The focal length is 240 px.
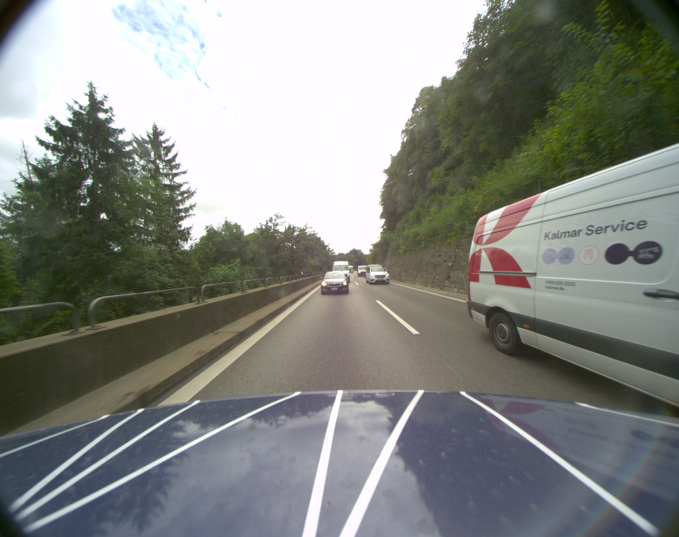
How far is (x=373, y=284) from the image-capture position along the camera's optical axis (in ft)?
75.1

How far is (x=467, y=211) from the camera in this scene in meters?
14.2

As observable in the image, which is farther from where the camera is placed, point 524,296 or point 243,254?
point 243,254

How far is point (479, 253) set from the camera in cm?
472

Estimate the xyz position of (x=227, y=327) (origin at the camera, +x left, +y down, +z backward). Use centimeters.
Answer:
(300, 148, -629)

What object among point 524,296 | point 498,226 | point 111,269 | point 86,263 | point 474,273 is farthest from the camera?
point 111,269

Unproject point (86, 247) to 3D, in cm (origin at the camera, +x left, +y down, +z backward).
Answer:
(1208, -114, -1130)

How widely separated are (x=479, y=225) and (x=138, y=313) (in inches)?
673

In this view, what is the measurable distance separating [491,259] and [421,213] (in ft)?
100

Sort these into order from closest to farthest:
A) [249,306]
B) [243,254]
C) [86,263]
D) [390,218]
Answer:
[249,306]
[86,263]
[243,254]
[390,218]

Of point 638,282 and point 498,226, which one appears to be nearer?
point 638,282

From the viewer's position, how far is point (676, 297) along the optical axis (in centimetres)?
197

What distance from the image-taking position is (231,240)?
20.3m

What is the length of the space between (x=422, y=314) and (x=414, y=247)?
15892 millimetres

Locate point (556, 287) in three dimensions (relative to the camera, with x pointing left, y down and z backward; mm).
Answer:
(-2695, 203, -2984)

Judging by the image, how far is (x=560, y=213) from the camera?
10.0 feet

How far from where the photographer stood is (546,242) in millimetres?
3361

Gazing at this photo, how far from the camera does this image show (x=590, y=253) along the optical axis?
2.65 meters

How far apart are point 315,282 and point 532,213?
2465 centimetres

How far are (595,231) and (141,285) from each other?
1764 centimetres

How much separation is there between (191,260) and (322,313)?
11.6 metres

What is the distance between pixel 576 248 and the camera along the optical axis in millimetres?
2840

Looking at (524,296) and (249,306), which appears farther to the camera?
(249,306)
